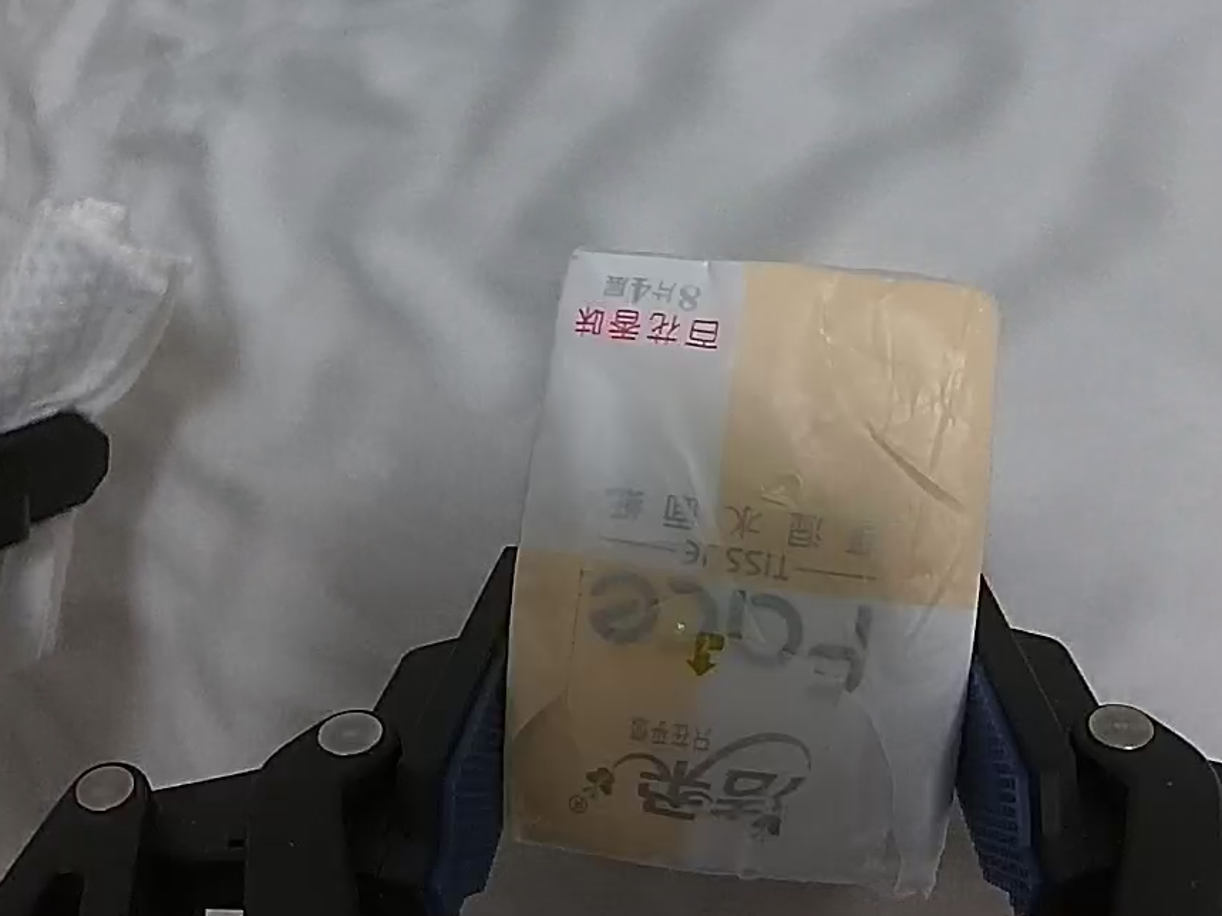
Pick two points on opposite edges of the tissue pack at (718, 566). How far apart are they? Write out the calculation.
Actual size ≈ 4.6 cm
Opposite edges: (519, 546), (976, 593)
Apparent size = √((976 - 519)² + (593 - 546)²) = 459 px
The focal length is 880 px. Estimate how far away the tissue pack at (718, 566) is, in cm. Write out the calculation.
Depth = focal length × actual size / apparent size = 880 × 4.6 / 459 = 8.8 cm
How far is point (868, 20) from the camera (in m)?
0.177
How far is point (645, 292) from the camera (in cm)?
9.2
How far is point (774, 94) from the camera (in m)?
0.168
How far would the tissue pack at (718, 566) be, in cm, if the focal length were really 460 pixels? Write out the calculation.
Depth = focal length × actual size / apparent size = 460 × 4.6 / 459 = 4.6 cm
